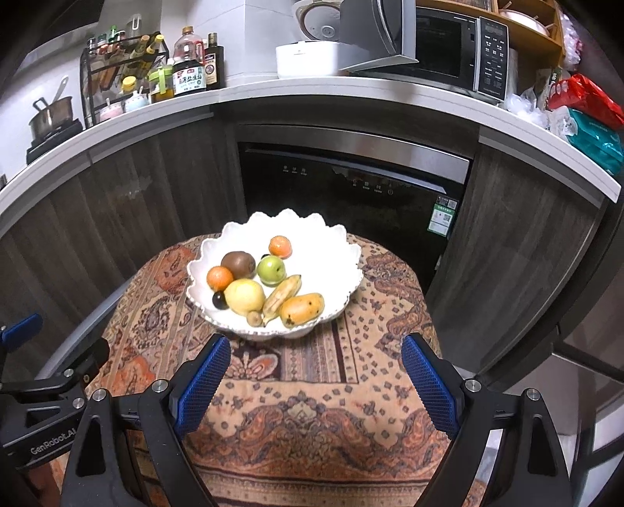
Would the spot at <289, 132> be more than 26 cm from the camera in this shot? Yes
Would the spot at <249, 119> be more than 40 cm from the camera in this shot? Yes
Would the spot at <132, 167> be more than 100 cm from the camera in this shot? No
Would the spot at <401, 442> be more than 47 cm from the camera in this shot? No
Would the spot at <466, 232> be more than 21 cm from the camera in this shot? Yes
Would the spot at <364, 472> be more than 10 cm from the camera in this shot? Yes
